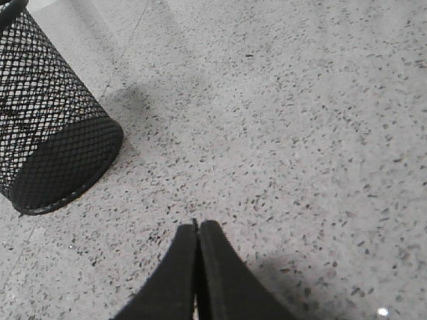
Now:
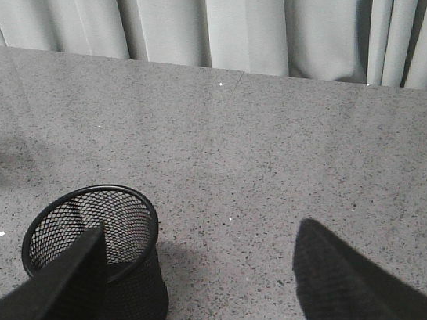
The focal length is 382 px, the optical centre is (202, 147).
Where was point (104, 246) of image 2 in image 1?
on the gripper
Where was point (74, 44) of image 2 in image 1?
hidden
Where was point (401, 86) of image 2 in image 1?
out of view
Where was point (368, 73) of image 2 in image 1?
out of view
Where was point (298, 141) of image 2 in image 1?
out of view
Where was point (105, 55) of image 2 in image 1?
[43, 6]
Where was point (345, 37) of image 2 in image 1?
out of view
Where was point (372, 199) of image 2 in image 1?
out of view
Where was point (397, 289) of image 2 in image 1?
on the gripper
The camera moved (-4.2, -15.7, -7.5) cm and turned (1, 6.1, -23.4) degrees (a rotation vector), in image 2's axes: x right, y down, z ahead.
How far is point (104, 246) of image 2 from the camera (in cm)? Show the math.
Same point in image 1: it moves with the camera, so can't triangulate
Depth by eye: about 10.6 cm
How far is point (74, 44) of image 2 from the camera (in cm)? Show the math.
Same point in image 1: hidden, so can't triangulate
Depth by eye: about 73.6 cm
